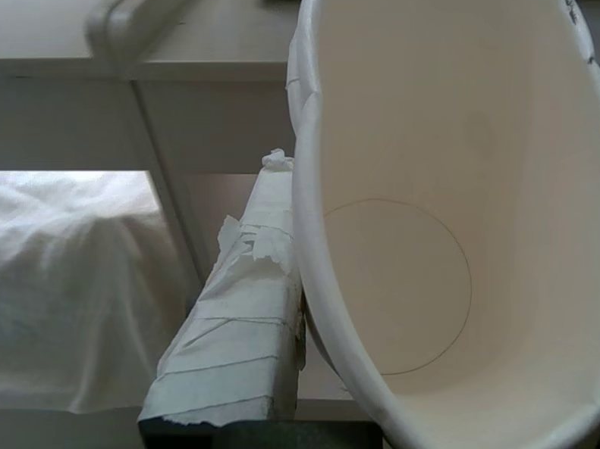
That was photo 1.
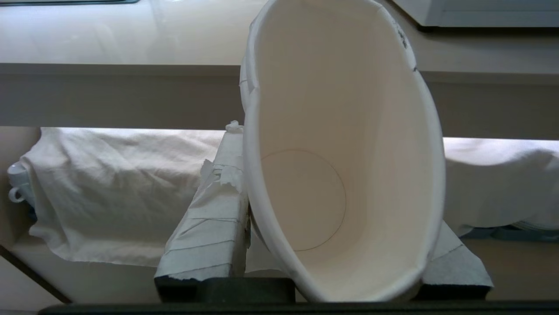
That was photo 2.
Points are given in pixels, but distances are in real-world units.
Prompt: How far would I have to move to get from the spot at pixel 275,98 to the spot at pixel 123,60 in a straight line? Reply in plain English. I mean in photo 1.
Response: The straight-line distance between the spot at pixel 275,98 and the spot at pixel 123,60 is 10.8 centimeters.

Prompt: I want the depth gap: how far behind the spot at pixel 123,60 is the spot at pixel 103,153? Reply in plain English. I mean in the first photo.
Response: From the viewpoint, the spot at pixel 103,153 is farther than the spot at pixel 123,60 by approximately 7.3 centimeters.

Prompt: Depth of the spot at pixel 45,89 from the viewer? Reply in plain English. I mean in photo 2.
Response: The camera is separated from the spot at pixel 45,89 by 38.5 centimeters.

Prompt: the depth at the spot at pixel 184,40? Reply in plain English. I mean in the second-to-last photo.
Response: The spot at pixel 184,40 has a depth from the camera of 38.1 centimeters.

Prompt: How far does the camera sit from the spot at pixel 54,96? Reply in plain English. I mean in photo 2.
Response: The z-distance from the camera to the spot at pixel 54,96 is 39.2 centimeters.

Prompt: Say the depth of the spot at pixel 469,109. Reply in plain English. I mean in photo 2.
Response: Judging by eye, the spot at pixel 469,109 is 37.3 centimeters from the camera.

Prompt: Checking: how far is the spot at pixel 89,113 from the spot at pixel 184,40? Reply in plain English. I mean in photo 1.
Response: The direct distance between the spot at pixel 89,113 and the spot at pixel 184,40 works out to 9.5 centimeters.

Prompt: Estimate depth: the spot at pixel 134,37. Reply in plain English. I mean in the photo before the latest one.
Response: The estimated depth of the spot at pixel 134,37 from the camera is 35.5 centimeters.

